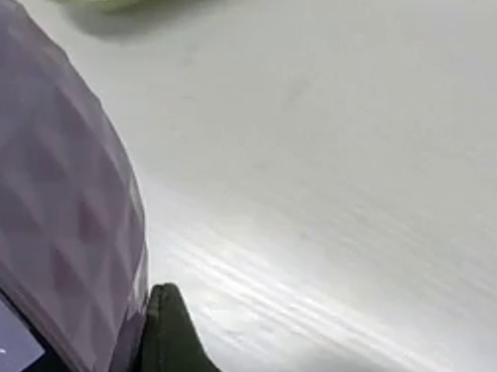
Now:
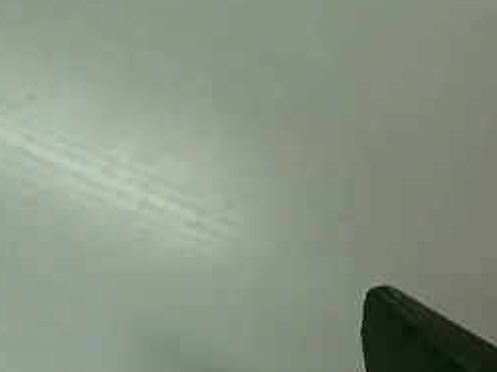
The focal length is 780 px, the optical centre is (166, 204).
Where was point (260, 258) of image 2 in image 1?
out of view
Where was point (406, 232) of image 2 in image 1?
out of view
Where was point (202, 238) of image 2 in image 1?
out of view
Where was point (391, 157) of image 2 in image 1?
out of view
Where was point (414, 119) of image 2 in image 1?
out of view
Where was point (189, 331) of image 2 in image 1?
out of view
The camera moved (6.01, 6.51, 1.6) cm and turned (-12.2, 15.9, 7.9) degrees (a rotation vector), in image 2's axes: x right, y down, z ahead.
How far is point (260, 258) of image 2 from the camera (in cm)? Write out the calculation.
Same point in image 1: out of view, so can't triangulate
Depth ≈ 30.1 cm
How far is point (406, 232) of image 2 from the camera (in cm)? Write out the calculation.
Same point in image 1: out of view, so can't triangulate
Depth ≈ 29.4 cm
